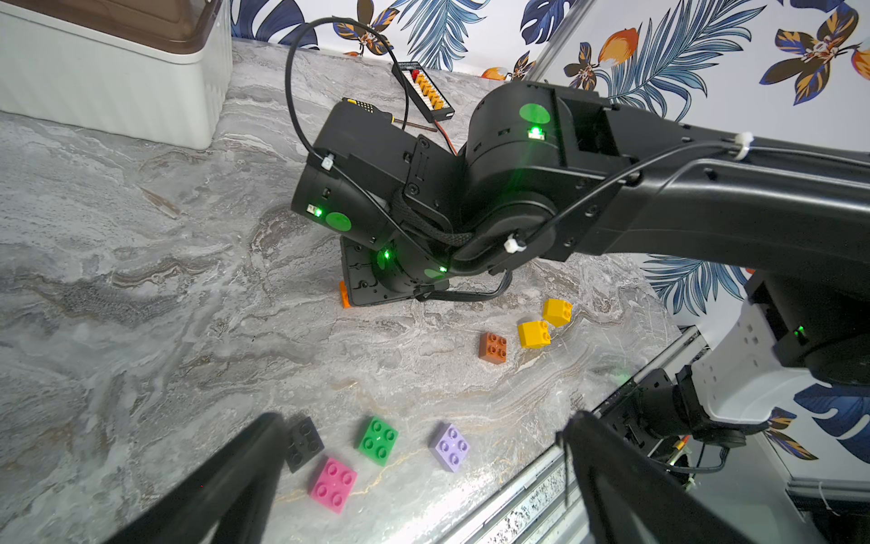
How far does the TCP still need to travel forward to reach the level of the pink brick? 10.0 cm
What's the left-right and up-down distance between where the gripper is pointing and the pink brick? 8.8 cm to the left, 21.3 cm down
